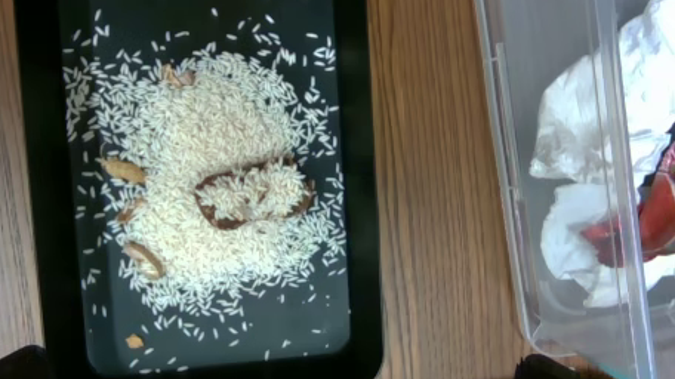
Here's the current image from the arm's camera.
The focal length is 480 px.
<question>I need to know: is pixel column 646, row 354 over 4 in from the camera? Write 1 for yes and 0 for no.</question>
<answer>1</answer>
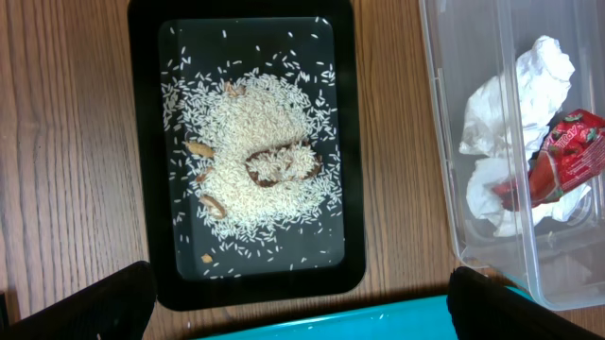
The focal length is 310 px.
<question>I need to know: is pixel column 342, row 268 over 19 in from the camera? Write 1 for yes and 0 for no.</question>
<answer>0</answer>
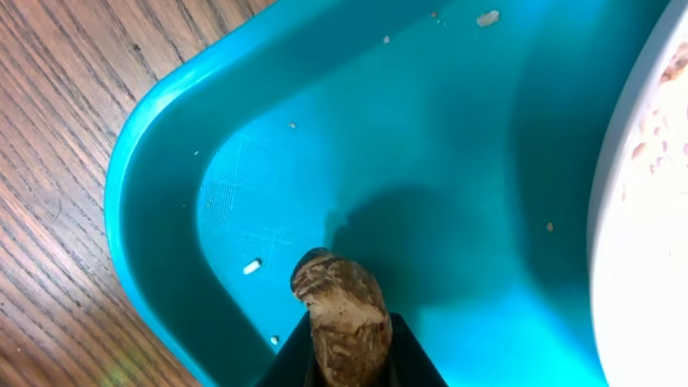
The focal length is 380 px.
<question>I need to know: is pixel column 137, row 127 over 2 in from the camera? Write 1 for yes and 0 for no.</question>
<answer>1</answer>
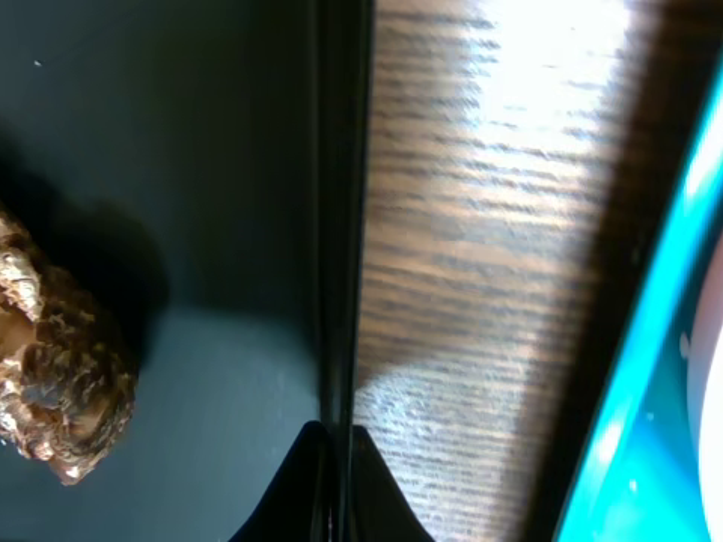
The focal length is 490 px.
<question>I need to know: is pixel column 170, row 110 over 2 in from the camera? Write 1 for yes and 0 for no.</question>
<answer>1</answer>
